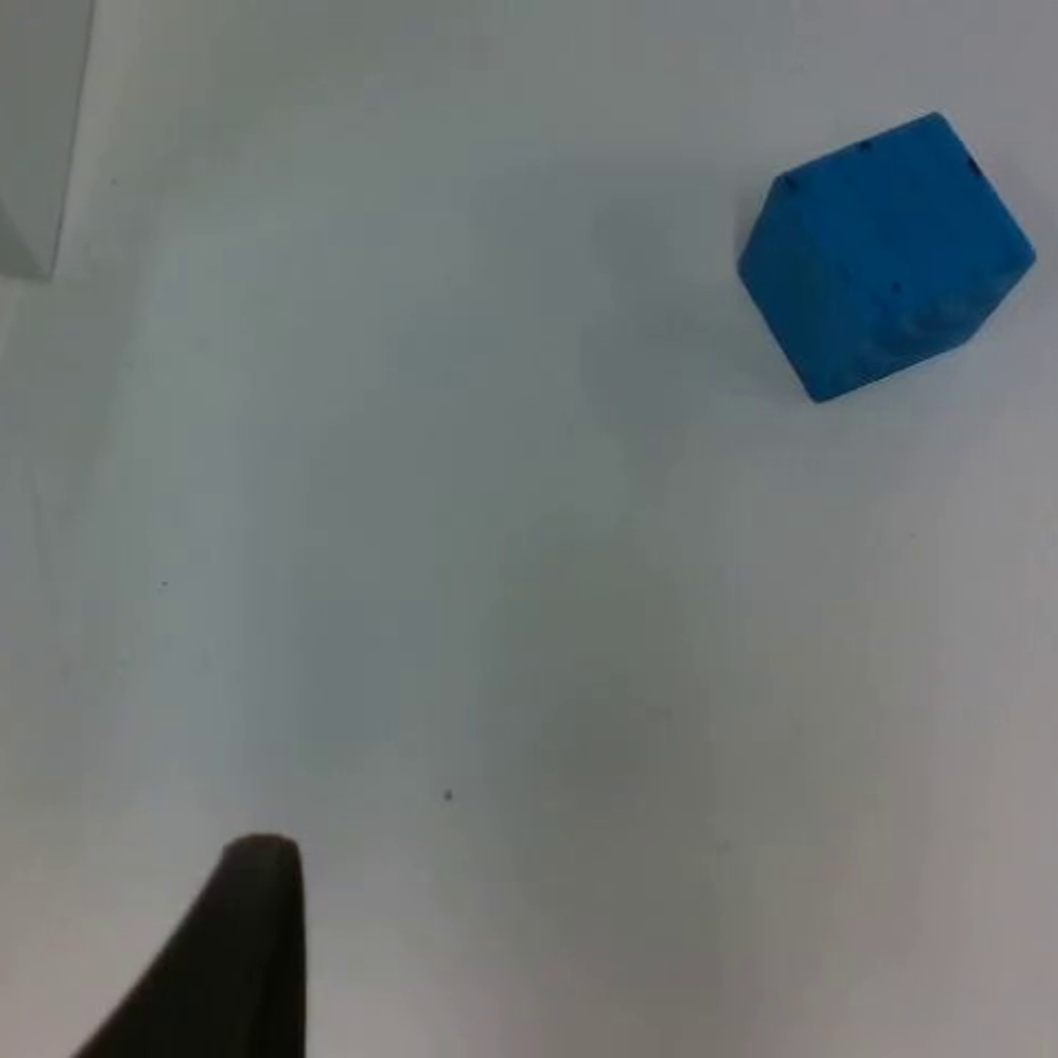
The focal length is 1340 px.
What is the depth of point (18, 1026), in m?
0.35
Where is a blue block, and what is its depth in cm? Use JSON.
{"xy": [884, 252], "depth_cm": 35.0}
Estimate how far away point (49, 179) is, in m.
0.41
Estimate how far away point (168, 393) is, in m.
0.41
